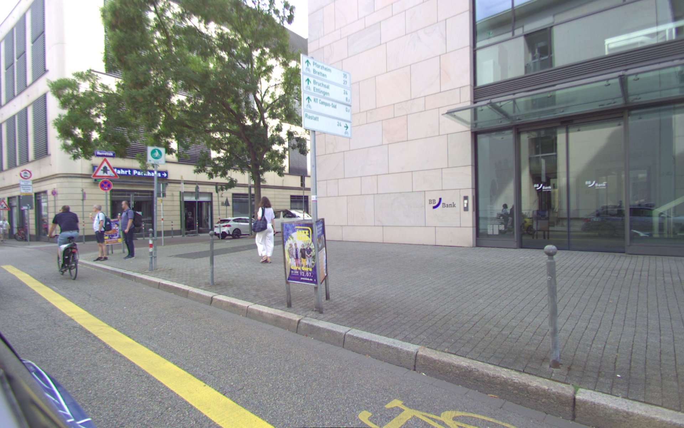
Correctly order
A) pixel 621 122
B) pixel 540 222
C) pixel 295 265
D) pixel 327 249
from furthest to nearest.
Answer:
pixel 540 222 → pixel 621 122 → pixel 295 265 → pixel 327 249

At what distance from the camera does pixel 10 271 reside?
10167 millimetres

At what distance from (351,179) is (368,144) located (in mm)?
1424

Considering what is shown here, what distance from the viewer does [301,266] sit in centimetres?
853

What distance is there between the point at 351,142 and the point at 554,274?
337 inches

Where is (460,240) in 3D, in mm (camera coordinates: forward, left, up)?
(10644, -3718, -820)

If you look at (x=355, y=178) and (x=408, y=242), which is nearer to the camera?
(x=408, y=242)

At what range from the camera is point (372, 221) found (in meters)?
12.8

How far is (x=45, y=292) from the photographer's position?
23.6 ft

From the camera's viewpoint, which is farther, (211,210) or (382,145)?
(211,210)

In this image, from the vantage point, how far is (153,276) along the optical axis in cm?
836

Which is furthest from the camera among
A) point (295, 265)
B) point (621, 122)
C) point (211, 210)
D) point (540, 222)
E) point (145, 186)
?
point (211, 210)

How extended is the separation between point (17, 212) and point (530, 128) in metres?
38.9

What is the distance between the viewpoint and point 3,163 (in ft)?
101

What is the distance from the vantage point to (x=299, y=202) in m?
40.4

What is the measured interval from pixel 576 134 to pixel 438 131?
18.1 metres

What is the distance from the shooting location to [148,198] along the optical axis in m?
26.5

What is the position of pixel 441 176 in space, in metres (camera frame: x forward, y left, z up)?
(11.02, -3.26, 1.10)

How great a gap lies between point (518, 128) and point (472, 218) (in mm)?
2724

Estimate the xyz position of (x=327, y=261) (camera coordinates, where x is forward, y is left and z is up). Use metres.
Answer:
(5.40, 0.15, -0.72)

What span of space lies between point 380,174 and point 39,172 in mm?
25474

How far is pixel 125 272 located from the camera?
358 inches

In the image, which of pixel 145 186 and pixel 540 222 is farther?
pixel 145 186
